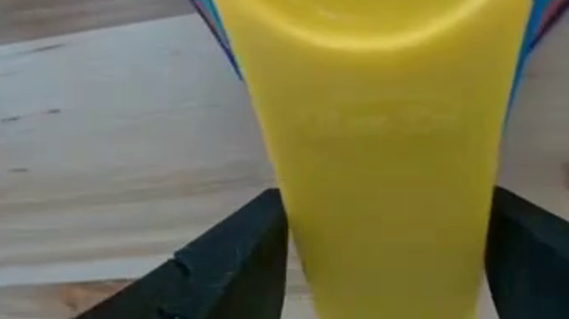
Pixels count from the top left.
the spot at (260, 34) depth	3.1 inches
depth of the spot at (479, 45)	2.9 inches
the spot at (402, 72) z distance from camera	3.1 inches
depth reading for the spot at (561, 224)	3.3 inches
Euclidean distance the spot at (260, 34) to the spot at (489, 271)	2.4 inches
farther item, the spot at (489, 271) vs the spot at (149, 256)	The spot at (149, 256)
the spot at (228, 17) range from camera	3.1 inches
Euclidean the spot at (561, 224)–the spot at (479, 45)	1.3 inches
